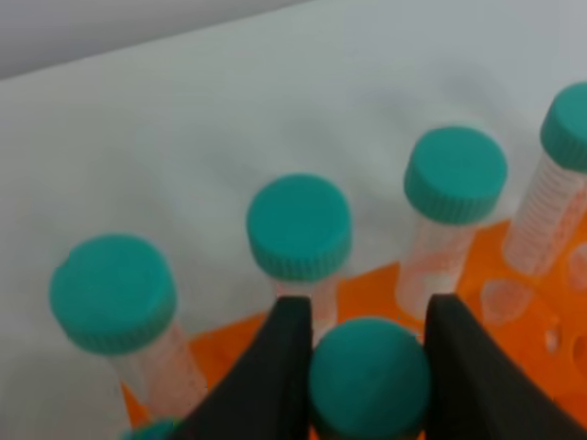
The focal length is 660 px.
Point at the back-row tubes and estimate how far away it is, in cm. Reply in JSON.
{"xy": [455, 173], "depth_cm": 14.2}
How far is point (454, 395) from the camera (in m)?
0.09
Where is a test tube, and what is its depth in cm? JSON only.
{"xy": [370, 377], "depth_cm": 10.0}
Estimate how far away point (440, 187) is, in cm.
14.0
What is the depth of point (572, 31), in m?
0.36
